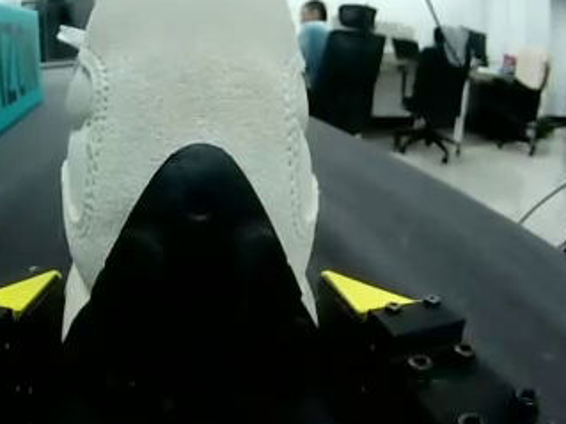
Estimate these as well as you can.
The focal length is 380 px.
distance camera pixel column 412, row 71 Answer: Approx. 10.3 feet.
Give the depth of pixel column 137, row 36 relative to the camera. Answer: Approx. 0.2 feet.
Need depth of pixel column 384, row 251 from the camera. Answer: Approx. 0.6 feet.
